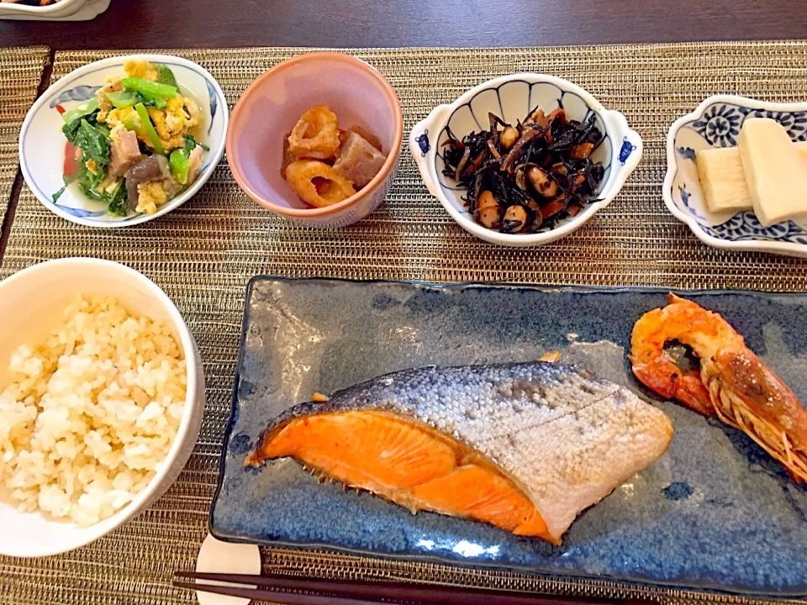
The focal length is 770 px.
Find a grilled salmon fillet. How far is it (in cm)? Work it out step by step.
Pixel: (480, 443)
Endpoints: (261, 439), (668, 443)
Size in pixels = √((668 - 261)² + (443 - 439)²) = 407 px
Real size ≈ 15.8 cm
Distance = focal length × real size / size in pixels = 770 × 15.8 / 407 = 29.9 cm
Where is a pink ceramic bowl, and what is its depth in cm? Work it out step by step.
Pixel: (287, 109)
Endpoints: (236, 178), (387, 82)
Size in pixels = √((387 - 236)² + (178 - 82)²) = 179 px
Real size ≈ 7.9 cm
Distance = focal length × real size / size in pixels = 770 × 7.9 / 179 = 34.0 cm
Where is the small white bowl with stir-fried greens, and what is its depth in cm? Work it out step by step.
Pixel: (123, 139)
Endpoints: (24, 176), (224, 102)
Size in pixels = √((224 - 24)² + (176 - 102)²) = 213 px
Real size ≈ 10.1 cm
Distance = focal length × real size / size in pixels = 770 × 10.1 / 213 = 36.5 cm
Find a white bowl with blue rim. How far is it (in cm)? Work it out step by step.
Pixel: (512, 112)
Endpoints: (409, 145), (641, 144)
Size in pixels = √((641 - 409)² + (145 - 144)²) = 232 px
Real size ≈ 10.1 cm
Distance = focal length × real size / size in pixels = 770 × 10.1 / 232 = 33.5 cm
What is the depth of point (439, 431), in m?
0.298
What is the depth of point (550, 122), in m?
0.341
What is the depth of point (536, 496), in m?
0.290
